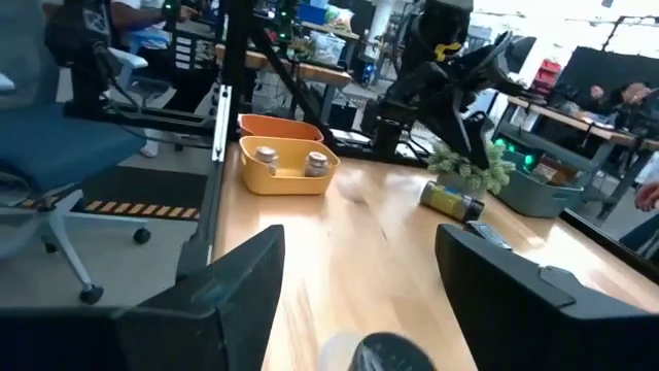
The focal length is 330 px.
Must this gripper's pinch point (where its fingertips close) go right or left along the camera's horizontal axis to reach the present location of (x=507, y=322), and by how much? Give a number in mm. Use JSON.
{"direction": "right", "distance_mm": 28}

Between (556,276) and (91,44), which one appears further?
(91,44)

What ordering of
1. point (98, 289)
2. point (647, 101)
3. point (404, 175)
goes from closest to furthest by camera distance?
point (404, 175), point (98, 289), point (647, 101)

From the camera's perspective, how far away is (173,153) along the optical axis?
2461 mm

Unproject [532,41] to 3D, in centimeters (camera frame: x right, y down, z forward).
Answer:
(250.7, -175.4, 403.5)

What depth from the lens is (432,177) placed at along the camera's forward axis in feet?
2.56

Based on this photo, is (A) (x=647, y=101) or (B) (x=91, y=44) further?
(A) (x=647, y=101)

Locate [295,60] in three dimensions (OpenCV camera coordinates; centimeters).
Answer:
(-19.5, -75.2, 200.1)

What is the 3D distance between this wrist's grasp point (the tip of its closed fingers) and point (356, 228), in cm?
39.6

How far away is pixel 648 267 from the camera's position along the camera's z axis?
587 mm

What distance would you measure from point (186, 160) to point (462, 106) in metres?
2.30

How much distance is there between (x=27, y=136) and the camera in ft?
3.55

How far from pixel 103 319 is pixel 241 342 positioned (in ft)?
0.13

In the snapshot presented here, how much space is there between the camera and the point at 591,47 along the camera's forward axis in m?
3.92

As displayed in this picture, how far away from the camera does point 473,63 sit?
1.351 feet

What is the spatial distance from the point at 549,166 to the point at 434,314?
49.7cm

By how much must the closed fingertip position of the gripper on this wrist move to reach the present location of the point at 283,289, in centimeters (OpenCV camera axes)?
(-5.7, 9.1, 24.6)

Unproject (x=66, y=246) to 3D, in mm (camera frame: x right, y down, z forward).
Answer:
(-999, 234, 1266)

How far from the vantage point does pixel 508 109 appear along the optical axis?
4.20 meters

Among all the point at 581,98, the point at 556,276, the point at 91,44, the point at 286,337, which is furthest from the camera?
the point at 581,98

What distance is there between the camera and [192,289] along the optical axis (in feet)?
0.21

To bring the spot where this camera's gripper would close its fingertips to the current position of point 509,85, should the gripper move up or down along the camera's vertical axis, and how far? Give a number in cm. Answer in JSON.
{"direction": "up", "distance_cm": 14.8}

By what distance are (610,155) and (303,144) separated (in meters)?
4.04

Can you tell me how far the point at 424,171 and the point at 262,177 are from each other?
1.484 ft

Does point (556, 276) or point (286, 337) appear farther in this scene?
point (286, 337)

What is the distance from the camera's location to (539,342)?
62mm

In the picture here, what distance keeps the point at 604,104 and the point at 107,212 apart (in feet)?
14.77
